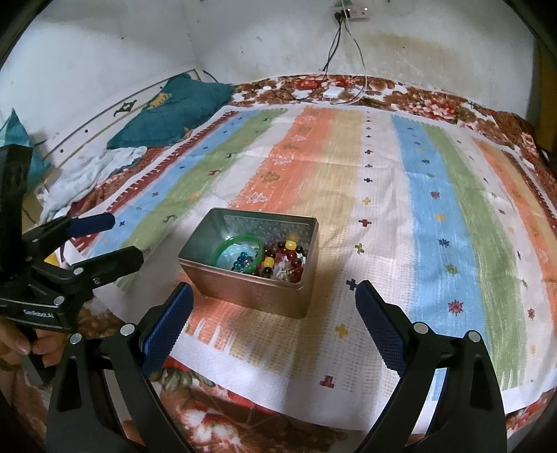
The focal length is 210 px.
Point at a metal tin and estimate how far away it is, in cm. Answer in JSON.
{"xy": [271, 296], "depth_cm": 19.9}
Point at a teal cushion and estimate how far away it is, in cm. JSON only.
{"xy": [186, 102], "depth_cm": 77.8}
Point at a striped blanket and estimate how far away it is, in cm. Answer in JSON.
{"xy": [426, 209], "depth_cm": 30.3}
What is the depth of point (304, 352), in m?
0.187
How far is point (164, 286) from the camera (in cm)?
26.6
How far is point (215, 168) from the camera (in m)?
0.485
